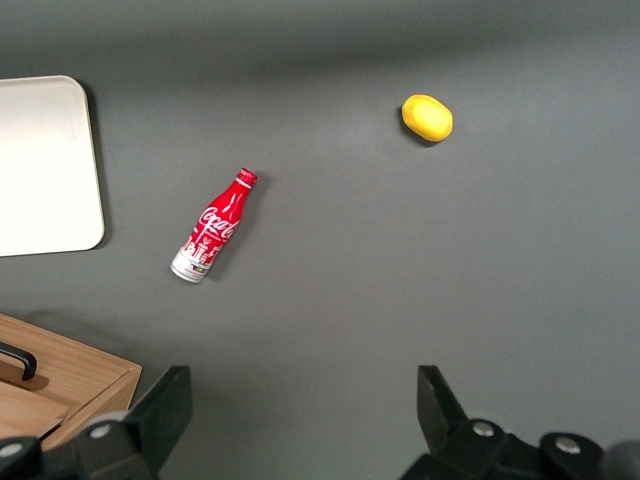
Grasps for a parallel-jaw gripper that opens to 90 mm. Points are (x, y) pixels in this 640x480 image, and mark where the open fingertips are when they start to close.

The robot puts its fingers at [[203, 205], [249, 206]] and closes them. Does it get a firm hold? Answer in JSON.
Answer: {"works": true}

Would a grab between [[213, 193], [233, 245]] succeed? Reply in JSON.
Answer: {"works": true}

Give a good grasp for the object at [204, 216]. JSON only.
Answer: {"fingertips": [[199, 211], [238, 237]]}

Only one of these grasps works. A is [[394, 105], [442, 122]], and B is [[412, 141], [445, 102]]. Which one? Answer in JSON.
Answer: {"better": "B", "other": "finger_hits_object"}

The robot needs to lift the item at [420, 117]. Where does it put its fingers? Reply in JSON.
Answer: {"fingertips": [[411, 139], [439, 99]]}

